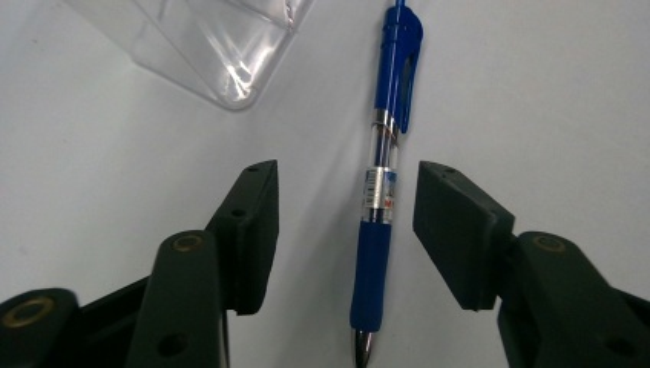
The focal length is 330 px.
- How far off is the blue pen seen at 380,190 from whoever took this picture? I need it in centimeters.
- 13 centimeters
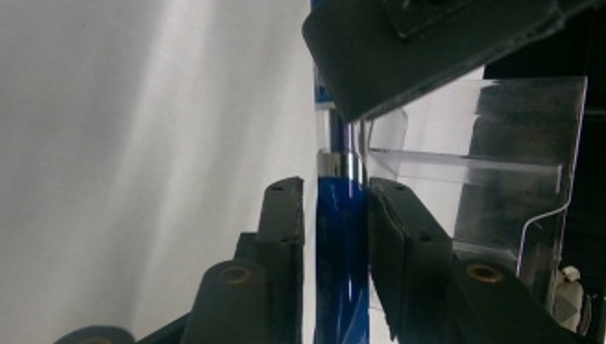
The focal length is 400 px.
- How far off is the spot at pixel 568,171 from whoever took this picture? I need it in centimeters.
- 22 centimeters
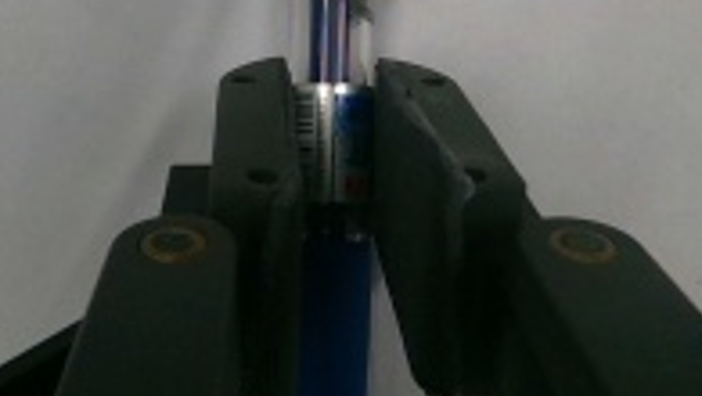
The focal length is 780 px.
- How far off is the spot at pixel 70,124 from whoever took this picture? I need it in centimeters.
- 11 centimeters
